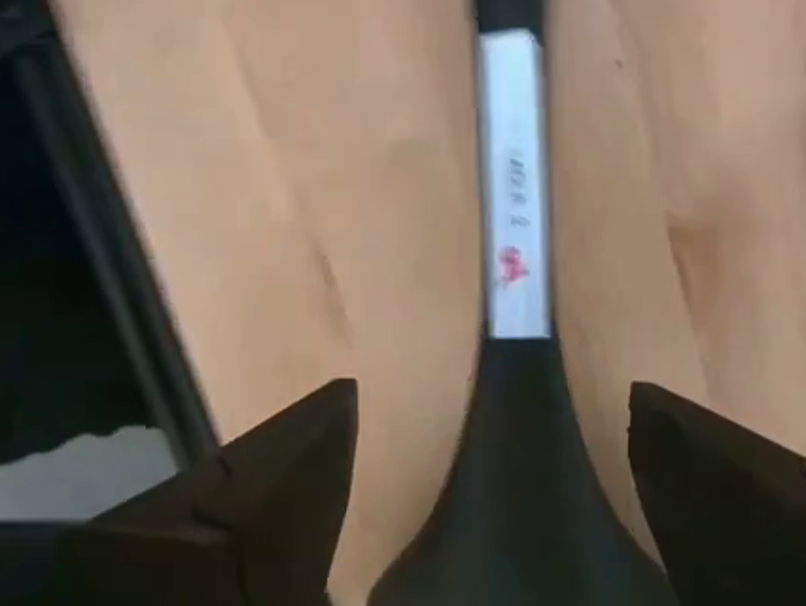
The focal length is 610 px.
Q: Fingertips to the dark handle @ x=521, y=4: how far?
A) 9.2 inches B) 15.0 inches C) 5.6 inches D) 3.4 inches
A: D
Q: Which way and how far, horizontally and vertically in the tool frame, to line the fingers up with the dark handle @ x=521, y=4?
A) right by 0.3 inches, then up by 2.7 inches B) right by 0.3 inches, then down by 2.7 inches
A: A
